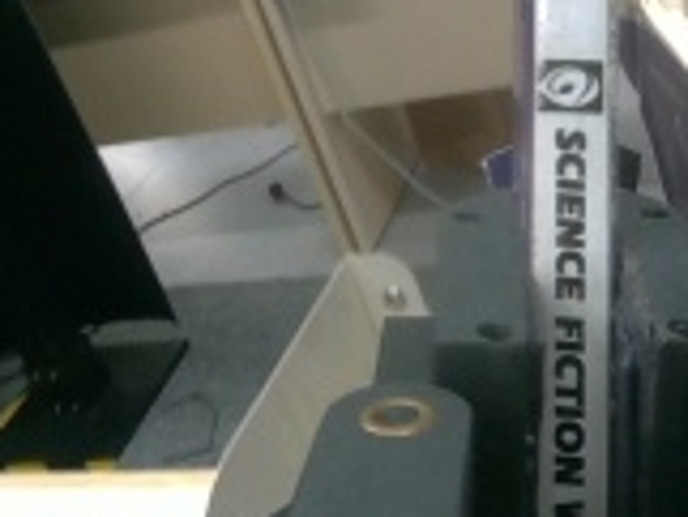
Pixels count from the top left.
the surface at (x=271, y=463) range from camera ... 0.3 m.
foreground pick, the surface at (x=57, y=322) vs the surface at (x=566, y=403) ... The surface at (x=566, y=403).
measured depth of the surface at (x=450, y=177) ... 2.0 m.
